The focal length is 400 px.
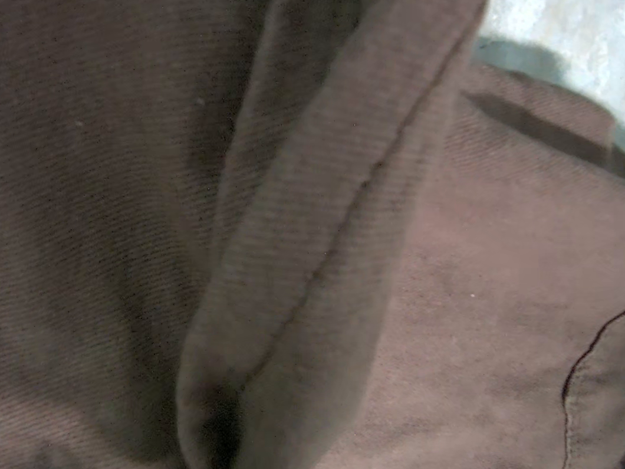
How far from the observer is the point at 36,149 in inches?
3.09

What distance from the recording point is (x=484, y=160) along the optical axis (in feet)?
0.486

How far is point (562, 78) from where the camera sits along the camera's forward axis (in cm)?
20.1

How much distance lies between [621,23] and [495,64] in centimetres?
7.8

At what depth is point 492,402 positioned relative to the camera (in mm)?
206

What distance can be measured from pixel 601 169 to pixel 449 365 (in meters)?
0.089

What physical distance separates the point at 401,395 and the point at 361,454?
0.027m

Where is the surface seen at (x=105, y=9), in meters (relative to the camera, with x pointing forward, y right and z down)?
(0.080, -0.046, -0.047)

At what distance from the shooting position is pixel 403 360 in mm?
163

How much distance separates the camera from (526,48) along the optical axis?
18.4cm

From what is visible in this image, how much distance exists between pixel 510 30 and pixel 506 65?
0.039 ft

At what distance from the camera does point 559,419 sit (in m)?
0.236

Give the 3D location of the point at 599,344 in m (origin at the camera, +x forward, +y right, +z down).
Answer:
(0.240, 0.143, 0.053)

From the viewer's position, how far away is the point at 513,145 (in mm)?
152

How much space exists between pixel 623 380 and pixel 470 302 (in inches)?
5.83

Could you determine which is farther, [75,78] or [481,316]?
[481,316]

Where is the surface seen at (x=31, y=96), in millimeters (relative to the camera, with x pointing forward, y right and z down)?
(76, -61, -28)

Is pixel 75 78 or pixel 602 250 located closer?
pixel 75 78

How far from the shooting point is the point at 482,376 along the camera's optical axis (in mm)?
196

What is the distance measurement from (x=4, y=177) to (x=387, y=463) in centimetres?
17.5
